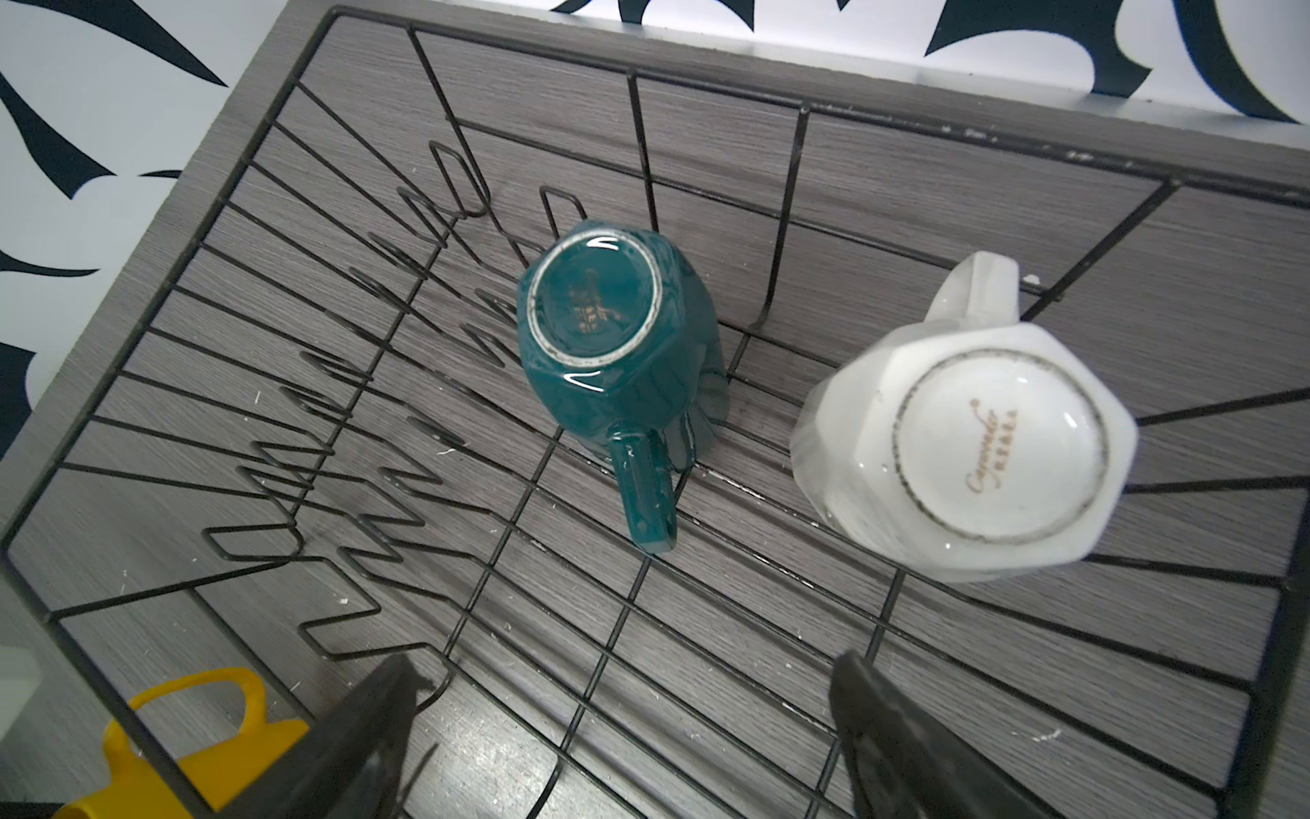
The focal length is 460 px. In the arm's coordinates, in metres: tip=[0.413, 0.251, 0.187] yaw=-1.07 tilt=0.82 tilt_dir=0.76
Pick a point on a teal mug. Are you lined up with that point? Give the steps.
Teal mug: at (621, 351)
Where the gripper would land if lowered vertically: (704, 611)
Error right in the image: about -0.007 m
Error up in the image: about 0.083 m
Image right, in the arm's axes = (cos(yaw), sin(yaw)) = (cos(-1.07), sin(-1.07)) = (0.480, -0.877)
Image up, in the arm's axes = (-sin(yaw), cos(yaw)) = (0.877, 0.480)
Move = error right * image right + error up * image up = -0.007 * (0.480, -0.877) + 0.083 * (0.877, 0.480) = (0.069, 0.046) m
Target = tip + move = (0.413, 0.251) + (0.069, 0.046) = (0.482, 0.297) m
Length of the move = sqrt(0.069^2 + 0.046^2) = 0.083 m
Lined up (within 0.02 m)? 0.083 >= 0.02, so no
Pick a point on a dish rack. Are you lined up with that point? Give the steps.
Dish rack: at (630, 675)
Where the gripper would land if lowered vertically: (704, 611)
Error right in the image: about -0.041 m
Error up in the image: about -0.030 m
Image right, in the arm's axes = (cos(yaw), sin(yaw)) = (cos(-1.07), sin(-1.07)) = (0.480, -0.877)
Image up, in the arm's axes = (-sin(yaw), cos(yaw)) = (0.877, 0.480)
Move = error right * image right + error up * image up = -0.041 * (0.480, -0.877) + (-0.030) * (0.877, 0.480) = (-0.046, 0.022) m
Target = tip + move = (0.413, 0.251) + (-0.046, 0.022) = (0.367, 0.273) m
Length of the move = sqrt((-0.046)^2 + 0.022^2) = 0.051 m
Lined up (within 0.02 m)? 0.051 >= 0.02, so no
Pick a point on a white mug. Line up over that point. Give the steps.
White mug: at (966, 441)
Where the gripper would land if lowered vertically: (704, 611)
Error right in the image: about 0.085 m
Error up in the image: about 0.048 m
Image right, in the arm's axes = (cos(yaw), sin(yaw)) = (cos(-1.07), sin(-1.07)) = (0.480, -0.877)
Image up, in the arm's axes = (-sin(yaw), cos(yaw)) = (0.877, 0.480)
Move = error right * image right + error up * image up = 0.085 * (0.480, -0.877) + 0.048 * (0.877, 0.480) = (0.083, -0.052) m
Target = tip + move = (0.413, 0.251) + (0.083, -0.052) = (0.496, 0.199) m
Length of the move = sqrt(0.083^2 + (-0.052)^2) = 0.098 m
Lined up to begin with (within 0.02 m)? 0.098 >= 0.02, so no
